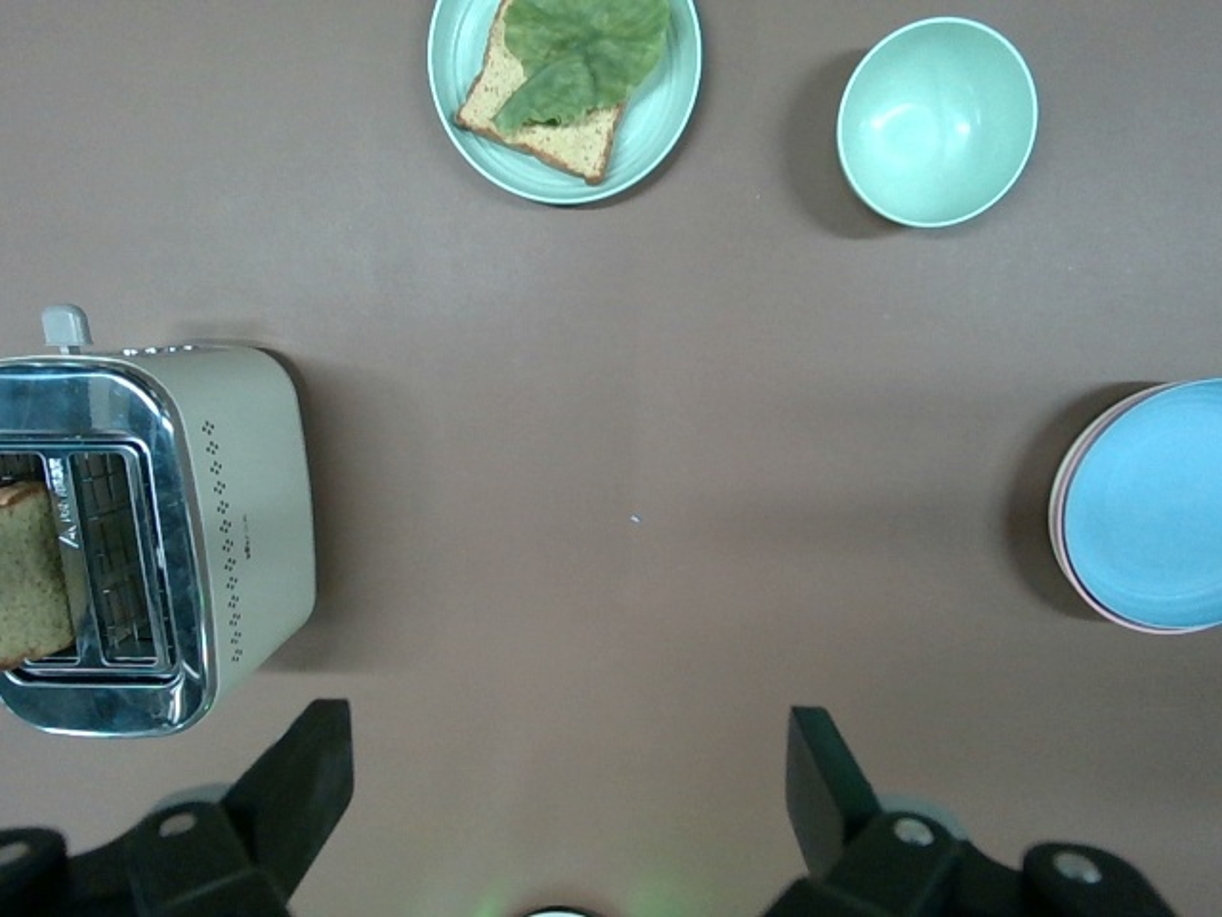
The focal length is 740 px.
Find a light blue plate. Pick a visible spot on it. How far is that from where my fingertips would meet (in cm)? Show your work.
Where the fingertips would meet: pixel (570, 746), depth ≈ 16.4 cm
Light blue plate: pixel (1142, 491), depth ≈ 57.7 cm
Forward = object depth − fingertip depth = 57.7 − 16.4 = 41.3 cm
Right of the fingertips ≈ 42.4 cm
Down from the fingertips ≈ -4.3 cm
Total distance = √(forward² + right² + down²) = √(41.3² + 42.4² + (-4.3)²) = 59.3 cm
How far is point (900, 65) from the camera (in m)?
0.516
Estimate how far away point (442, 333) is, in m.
0.596
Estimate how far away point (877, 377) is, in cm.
59.0
